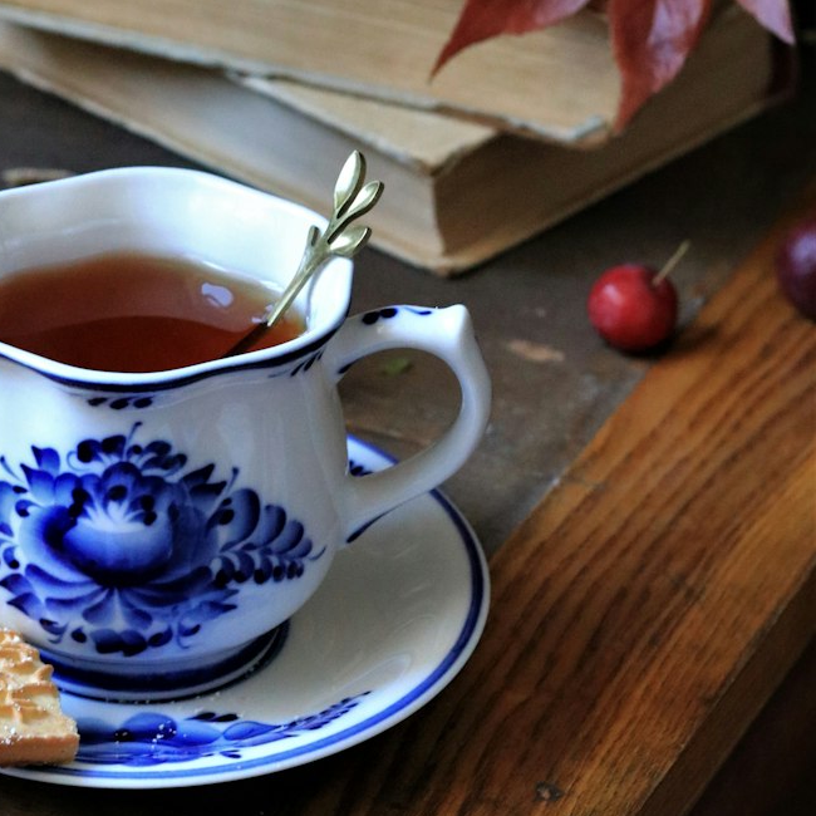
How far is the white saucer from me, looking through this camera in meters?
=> 0.637 metres
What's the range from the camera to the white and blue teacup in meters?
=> 0.613 metres
